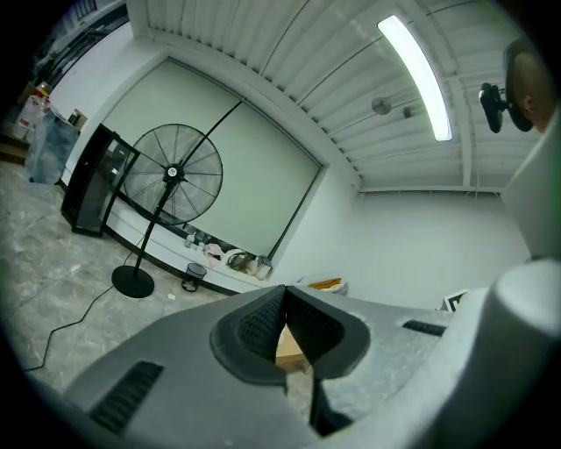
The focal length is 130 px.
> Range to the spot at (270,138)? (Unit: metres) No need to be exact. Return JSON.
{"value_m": 1.8}
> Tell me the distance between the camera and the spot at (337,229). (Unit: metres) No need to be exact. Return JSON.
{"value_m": 2.4}
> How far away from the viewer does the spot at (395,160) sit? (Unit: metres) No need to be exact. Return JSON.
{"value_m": 1.6}
